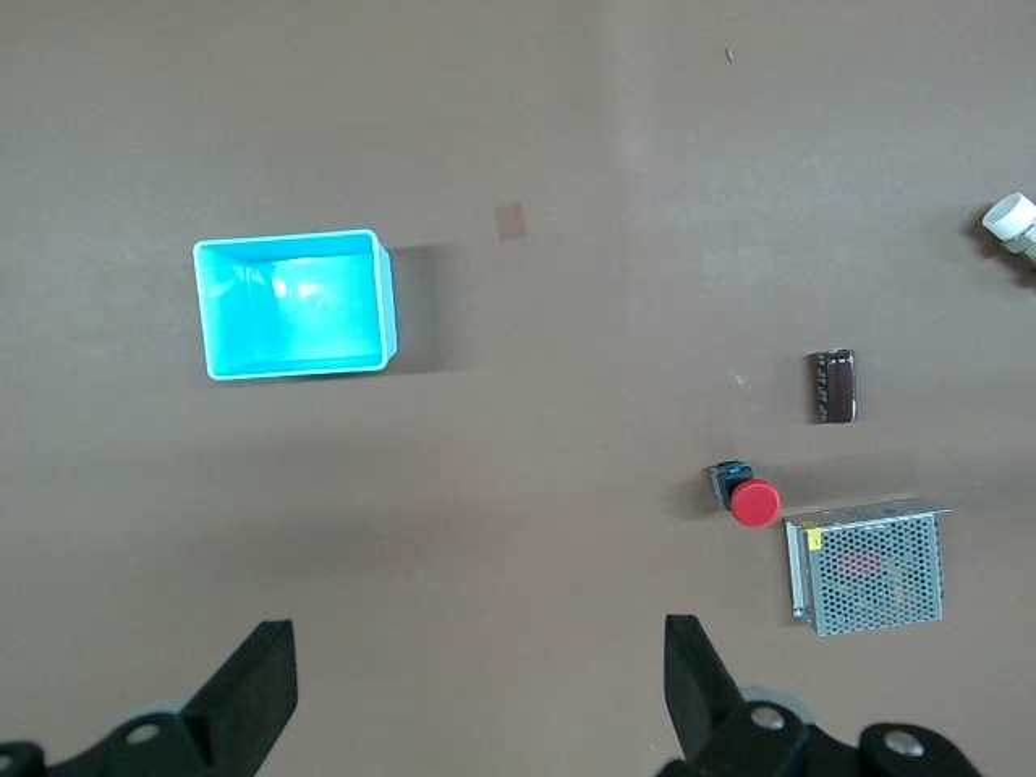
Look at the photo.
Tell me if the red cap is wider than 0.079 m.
Nope.
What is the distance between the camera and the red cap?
0.491 m.
